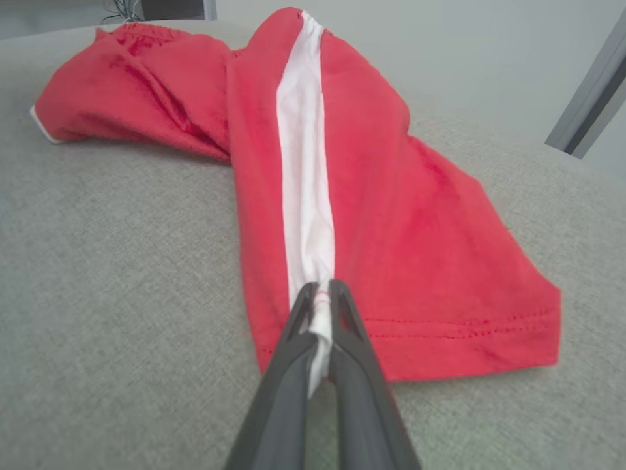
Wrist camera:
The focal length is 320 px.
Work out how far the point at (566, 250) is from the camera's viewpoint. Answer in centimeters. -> 16.6
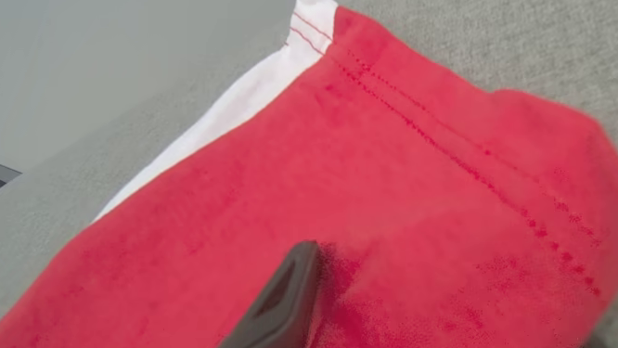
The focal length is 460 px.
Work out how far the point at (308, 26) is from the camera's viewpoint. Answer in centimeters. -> 18.0
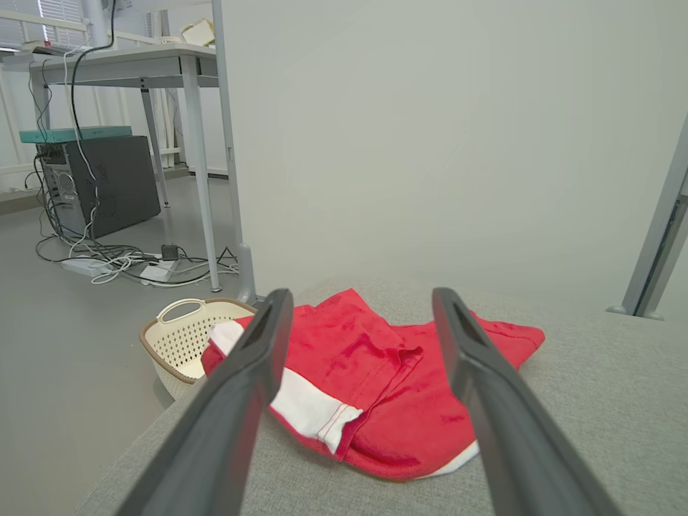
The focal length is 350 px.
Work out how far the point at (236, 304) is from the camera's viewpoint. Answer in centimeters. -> 95.3
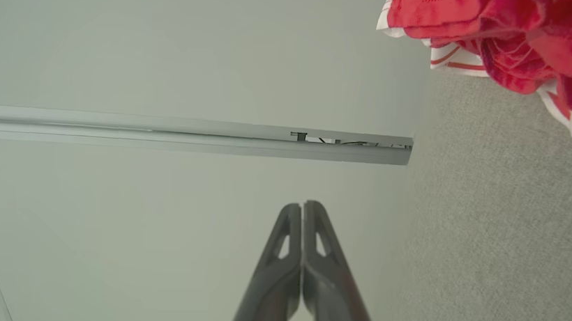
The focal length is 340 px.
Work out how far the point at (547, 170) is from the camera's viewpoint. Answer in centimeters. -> 17.9
